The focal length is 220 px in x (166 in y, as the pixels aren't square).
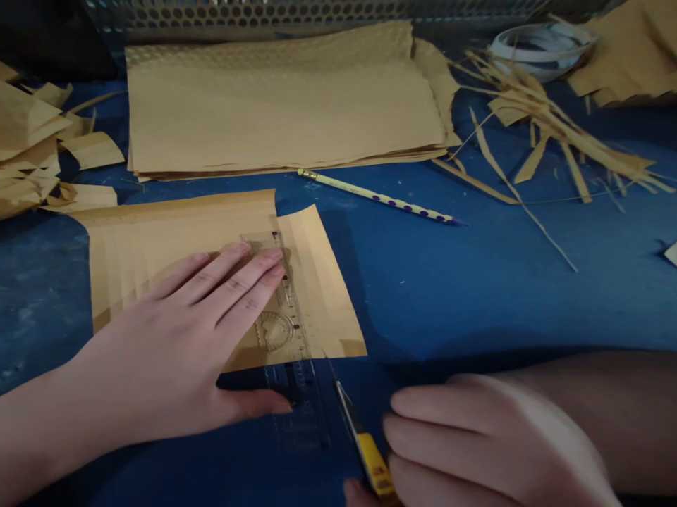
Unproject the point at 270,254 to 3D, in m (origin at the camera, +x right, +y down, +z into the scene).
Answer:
(-0.052, 0.001, 0.166)

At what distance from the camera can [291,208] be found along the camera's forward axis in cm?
19.5

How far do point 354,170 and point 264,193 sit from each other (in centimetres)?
10.1

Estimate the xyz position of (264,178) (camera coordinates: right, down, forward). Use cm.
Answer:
(-6.6, -9.2, 19.6)

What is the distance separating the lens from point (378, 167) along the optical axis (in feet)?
0.767

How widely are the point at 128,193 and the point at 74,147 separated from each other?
7.5 centimetres

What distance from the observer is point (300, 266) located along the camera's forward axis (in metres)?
0.181

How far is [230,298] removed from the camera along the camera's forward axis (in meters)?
0.142

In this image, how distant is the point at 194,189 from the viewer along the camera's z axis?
17.3cm

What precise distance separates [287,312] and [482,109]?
1.114ft

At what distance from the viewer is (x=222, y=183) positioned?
182 mm

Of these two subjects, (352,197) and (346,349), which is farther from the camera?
(352,197)

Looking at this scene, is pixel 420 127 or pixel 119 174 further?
pixel 420 127

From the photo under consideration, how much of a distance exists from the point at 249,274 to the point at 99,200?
155mm

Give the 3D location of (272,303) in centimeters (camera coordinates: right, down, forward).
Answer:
(-5.0, 5.2, 16.6)

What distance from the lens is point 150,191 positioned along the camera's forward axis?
0.527 ft

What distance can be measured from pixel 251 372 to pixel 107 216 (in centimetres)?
19.0

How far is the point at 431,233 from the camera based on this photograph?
0.227 m

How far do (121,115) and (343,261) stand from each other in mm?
277

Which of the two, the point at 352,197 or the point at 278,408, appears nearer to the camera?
the point at 278,408

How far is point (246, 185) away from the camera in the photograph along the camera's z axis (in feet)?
0.621
